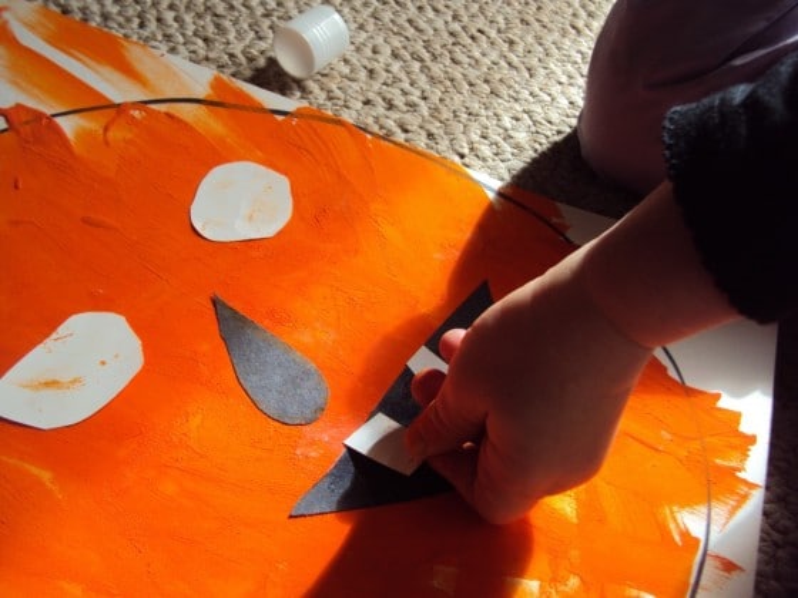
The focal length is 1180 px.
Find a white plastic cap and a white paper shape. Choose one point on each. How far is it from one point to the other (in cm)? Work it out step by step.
White plastic cap: at (311, 42), depth ≈ 60.7 cm
White paper shape: at (241, 202), depth ≈ 55.6 cm
Gap across the image ≈ 9.2 cm
Depth gap = 60.7 - 55.6 = 5.1 cm
Total distance = √(gap across the image² + depth gap²) = √(9.2² + 5.1²) = 10.5 cm
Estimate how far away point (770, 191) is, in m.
0.361
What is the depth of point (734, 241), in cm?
36.4
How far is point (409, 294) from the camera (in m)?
0.536
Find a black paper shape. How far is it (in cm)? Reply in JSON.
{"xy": [374, 474], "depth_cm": 48.8}
